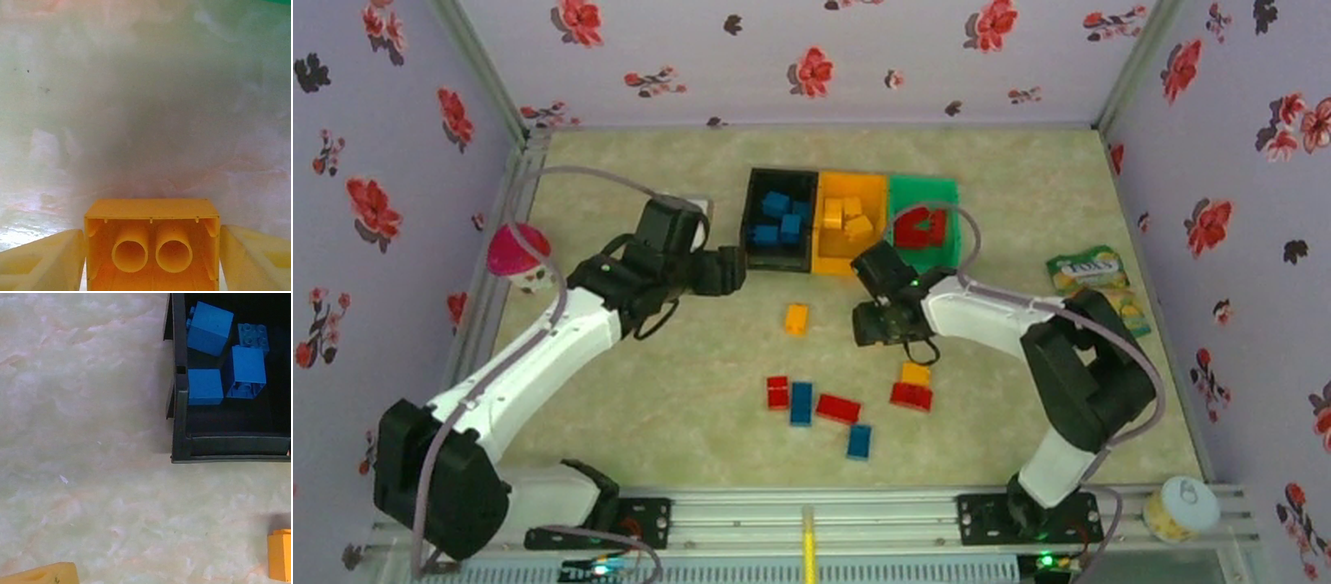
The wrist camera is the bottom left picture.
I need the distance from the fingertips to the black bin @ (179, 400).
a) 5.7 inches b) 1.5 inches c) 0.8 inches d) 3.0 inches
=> a
